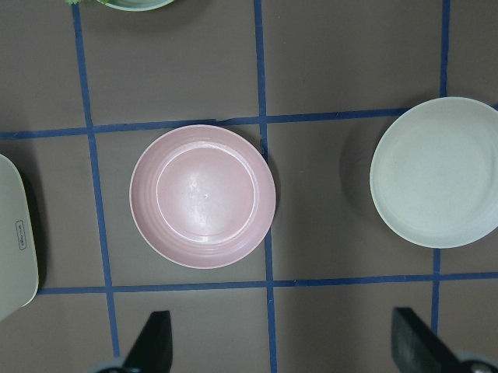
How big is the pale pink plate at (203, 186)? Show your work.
Real size ≈ 20.4 cm
Edge pixels: (130, 196), (275, 196)
Size in pixels = 275 - 130 = 145 px
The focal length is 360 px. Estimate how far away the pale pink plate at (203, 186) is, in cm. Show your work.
Distance = focal length · real size / size in pixels = 360 · 20.4 / 145 = 50.6 cm
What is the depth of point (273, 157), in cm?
50.9
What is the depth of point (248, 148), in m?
0.495
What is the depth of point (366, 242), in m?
0.523
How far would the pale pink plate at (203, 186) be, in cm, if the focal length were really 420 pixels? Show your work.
Distance = focal length · real size / size in pixels = 420 · 20.4 / 145 = 59.1 cm
